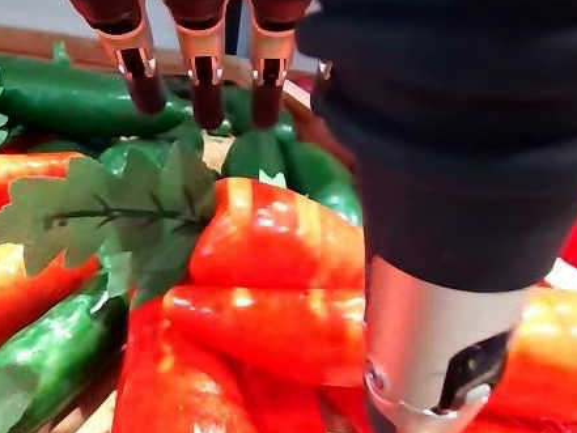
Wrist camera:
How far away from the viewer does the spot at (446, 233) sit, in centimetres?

5.8 cm

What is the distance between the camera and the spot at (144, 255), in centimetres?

12.3 cm

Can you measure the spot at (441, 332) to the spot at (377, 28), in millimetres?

48 mm

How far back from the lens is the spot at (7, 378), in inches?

2.9 in

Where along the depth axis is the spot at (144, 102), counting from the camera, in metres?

0.158 m

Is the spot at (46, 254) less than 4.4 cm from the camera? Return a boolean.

False

